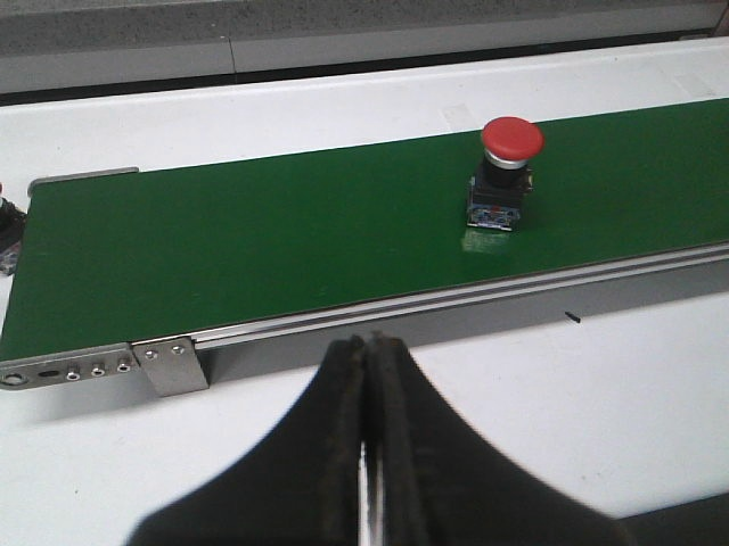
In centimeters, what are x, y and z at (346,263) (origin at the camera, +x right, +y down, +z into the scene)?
(-1.2, 1.0, 37.4)

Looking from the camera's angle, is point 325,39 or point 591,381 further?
point 325,39

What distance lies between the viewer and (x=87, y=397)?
0.38 metres

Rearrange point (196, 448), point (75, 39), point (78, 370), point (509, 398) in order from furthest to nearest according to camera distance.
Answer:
point (75, 39)
point (509, 398)
point (196, 448)
point (78, 370)

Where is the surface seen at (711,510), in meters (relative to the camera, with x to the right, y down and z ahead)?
(0.215, 0.163, 0.348)

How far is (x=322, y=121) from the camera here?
578 millimetres

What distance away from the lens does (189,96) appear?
0.59 meters

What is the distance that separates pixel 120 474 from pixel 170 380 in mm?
63

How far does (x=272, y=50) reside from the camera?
59.1 cm

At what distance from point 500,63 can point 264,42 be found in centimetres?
26.9

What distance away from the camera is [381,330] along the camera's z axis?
1.384ft

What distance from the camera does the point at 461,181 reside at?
0.43m

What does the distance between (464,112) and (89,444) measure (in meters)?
0.45

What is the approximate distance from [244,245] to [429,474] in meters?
0.33

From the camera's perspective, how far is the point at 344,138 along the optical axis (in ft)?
1.84

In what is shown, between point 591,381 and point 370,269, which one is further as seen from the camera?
point 591,381

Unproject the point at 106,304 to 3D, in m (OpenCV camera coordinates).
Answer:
(-0.160, 0.035, 0.348)

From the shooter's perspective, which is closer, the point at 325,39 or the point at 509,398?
the point at 509,398

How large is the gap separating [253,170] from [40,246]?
6.03 inches

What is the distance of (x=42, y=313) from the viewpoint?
34.3 centimetres

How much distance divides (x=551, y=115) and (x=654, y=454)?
354 millimetres

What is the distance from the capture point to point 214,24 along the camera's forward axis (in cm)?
55.1

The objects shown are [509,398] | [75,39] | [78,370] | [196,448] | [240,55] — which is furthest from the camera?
[240,55]
